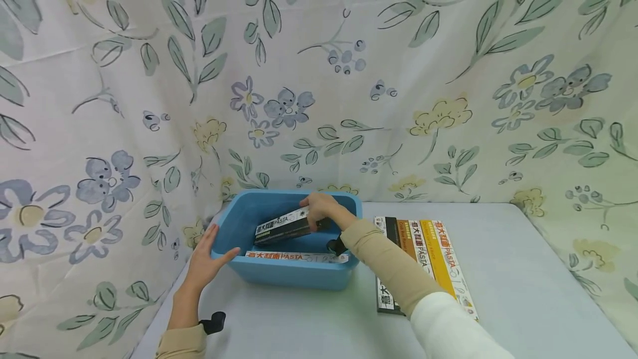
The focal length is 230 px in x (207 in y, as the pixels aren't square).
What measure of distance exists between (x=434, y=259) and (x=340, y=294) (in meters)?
0.25

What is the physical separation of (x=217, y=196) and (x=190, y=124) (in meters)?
0.28

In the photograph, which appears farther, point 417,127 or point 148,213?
point 417,127

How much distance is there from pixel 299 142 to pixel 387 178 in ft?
0.97

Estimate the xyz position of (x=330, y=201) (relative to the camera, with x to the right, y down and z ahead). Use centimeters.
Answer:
(2.1, 4.8, 45.8)

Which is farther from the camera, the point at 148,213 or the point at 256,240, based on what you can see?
the point at 256,240

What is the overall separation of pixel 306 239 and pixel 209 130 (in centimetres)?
40.6

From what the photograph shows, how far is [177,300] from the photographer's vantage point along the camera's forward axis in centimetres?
41.3

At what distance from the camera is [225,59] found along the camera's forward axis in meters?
0.48

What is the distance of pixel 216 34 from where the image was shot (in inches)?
17.35

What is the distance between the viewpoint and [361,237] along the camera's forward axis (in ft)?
1.23

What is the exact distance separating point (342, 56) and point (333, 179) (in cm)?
38.2

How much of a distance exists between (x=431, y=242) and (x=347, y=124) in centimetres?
41.4

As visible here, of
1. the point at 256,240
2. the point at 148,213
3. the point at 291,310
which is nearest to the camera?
the point at 148,213

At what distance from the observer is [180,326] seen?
0.39m

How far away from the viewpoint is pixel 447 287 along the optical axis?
52.6 centimetres

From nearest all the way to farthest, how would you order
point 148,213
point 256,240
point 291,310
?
point 148,213 → point 291,310 → point 256,240

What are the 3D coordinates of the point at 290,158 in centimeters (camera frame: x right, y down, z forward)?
(-8.3, -6.6, 66.3)

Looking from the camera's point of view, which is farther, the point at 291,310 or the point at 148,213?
the point at 291,310

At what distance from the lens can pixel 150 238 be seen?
1.645 ft

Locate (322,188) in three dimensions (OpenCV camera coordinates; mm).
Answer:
(8, 33, 773)

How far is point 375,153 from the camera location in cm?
64.5

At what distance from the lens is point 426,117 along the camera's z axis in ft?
1.81
